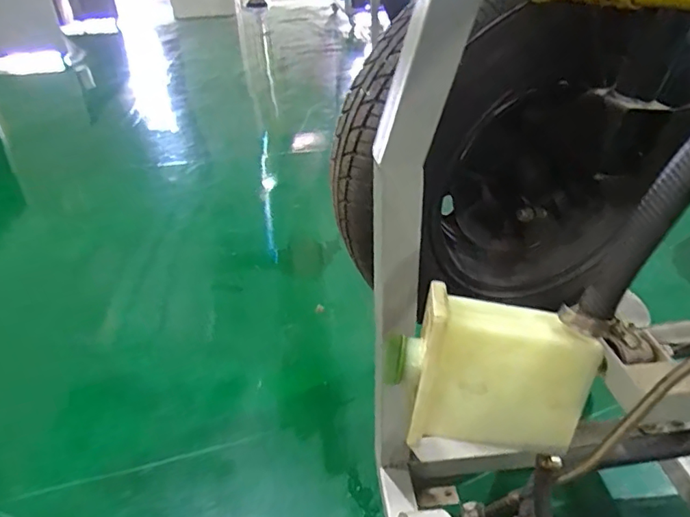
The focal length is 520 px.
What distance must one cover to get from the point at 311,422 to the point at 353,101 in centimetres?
58.6

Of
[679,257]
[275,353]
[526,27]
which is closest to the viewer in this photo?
[526,27]

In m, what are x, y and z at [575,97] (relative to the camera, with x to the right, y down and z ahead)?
(0.311, -0.218, 0.702)

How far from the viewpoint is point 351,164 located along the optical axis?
69.0cm

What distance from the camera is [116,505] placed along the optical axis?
83.1cm

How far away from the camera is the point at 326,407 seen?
99.1cm

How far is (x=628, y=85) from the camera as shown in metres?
0.598

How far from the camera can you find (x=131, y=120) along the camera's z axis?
2567 mm

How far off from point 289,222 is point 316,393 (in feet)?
2.710

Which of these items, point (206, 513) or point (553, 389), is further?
point (206, 513)

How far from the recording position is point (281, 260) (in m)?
1.486

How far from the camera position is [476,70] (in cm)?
60.8

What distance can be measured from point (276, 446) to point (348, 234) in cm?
42.9

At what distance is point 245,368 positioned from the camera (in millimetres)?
1123

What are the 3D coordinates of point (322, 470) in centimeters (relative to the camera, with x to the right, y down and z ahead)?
(-3.9, 35.8, 87.4)

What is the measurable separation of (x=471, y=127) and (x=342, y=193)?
0.196 meters

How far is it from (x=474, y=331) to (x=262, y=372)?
2.582ft

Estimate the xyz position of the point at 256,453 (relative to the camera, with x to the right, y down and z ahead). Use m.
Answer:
(-0.156, 0.342, 0.912)

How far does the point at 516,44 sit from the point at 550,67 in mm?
95

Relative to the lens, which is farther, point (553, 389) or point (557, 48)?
point (557, 48)

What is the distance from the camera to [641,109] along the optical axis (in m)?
0.600

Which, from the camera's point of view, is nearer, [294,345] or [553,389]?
[553,389]

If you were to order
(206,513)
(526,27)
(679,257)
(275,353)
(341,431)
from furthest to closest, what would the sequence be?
1. (679,257)
2. (275,353)
3. (341,431)
4. (206,513)
5. (526,27)
